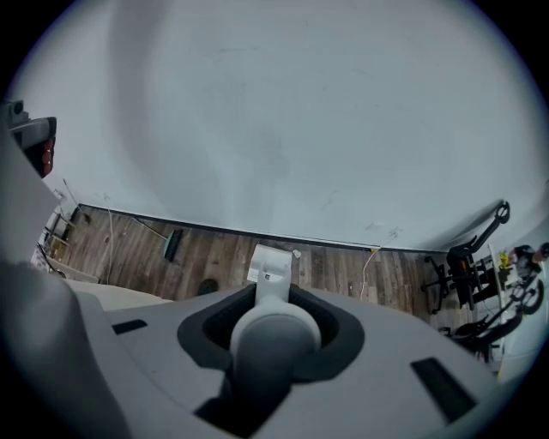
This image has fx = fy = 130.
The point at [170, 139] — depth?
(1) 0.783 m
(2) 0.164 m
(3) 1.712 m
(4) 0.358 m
4
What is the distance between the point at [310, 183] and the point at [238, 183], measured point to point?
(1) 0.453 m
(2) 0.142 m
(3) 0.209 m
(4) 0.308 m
4
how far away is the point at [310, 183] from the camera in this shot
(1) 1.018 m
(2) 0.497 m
2
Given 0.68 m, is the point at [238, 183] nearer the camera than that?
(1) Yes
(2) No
1
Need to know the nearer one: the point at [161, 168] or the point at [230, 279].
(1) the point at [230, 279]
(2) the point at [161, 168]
2
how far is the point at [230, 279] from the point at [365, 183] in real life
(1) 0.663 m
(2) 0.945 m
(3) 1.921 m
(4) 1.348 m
2
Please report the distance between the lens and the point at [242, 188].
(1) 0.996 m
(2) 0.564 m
2
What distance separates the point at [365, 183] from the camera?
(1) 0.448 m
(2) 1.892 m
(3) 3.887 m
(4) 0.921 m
1
